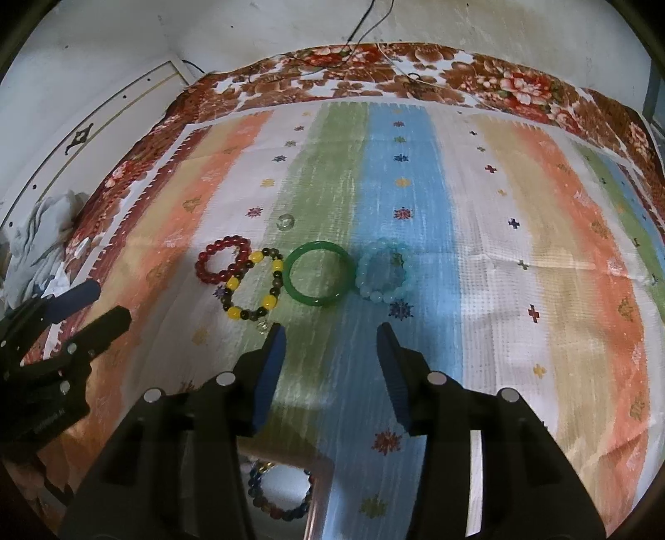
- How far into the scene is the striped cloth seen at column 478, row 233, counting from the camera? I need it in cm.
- Approximately 25.5 cm.
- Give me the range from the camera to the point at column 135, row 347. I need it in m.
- Around 0.230 m.
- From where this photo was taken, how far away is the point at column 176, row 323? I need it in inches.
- Depth: 9.7 in.
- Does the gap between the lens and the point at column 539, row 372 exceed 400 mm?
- No
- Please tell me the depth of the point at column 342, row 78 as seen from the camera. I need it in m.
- Approximately 0.575 m.
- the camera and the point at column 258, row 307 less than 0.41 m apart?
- Yes
